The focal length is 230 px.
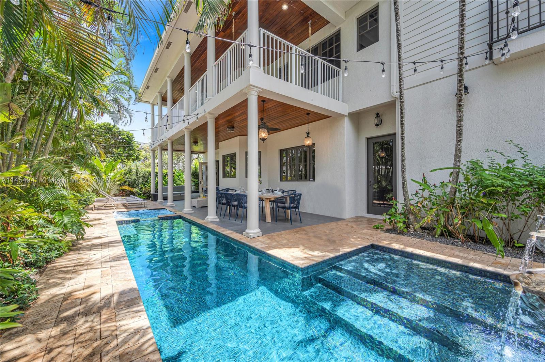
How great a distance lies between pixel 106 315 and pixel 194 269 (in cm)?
175

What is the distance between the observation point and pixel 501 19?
4.70 m

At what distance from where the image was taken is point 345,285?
3309 millimetres

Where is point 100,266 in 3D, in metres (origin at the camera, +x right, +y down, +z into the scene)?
(-2.70, 1.35, 3.60)

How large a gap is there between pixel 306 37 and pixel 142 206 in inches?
414

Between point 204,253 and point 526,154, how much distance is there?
682 cm

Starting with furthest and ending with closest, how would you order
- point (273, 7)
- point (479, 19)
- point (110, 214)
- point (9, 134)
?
point (110, 214) → point (273, 7) → point (479, 19) → point (9, 134)

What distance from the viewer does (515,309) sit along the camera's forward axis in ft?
8.57

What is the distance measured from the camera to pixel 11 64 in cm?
353

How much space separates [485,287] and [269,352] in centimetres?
310

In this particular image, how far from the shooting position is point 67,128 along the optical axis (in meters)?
5.60

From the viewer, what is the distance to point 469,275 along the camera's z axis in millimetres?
3488

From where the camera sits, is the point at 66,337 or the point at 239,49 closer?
the point at 66,337

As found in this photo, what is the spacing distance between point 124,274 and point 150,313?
0.93 meters

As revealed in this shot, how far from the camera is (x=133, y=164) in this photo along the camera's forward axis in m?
17.6

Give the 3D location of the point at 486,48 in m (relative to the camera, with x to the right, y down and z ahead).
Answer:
(4.64, -2.87, 4.95)

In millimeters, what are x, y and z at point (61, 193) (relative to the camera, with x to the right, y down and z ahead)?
(-4089, 244, 4422)

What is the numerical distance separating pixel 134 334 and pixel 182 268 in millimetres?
2026

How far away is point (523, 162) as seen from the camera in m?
4.58

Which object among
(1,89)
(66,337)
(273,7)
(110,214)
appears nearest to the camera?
(66,337)

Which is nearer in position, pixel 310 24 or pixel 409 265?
pixel 409 265

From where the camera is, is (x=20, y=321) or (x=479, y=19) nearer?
(x=20, y=321)

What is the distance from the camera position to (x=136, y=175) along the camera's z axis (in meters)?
16.3
